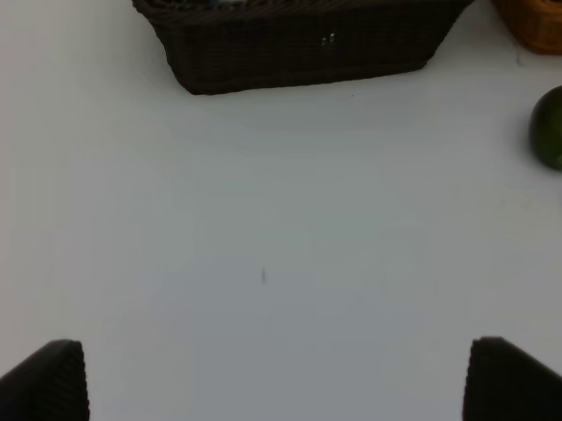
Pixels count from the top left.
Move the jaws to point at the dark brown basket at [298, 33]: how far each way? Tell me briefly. Just 3.1 cm to the right and 2.6 cm up.
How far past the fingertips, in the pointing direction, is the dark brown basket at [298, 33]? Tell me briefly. 40.0 cm along the approach axis.
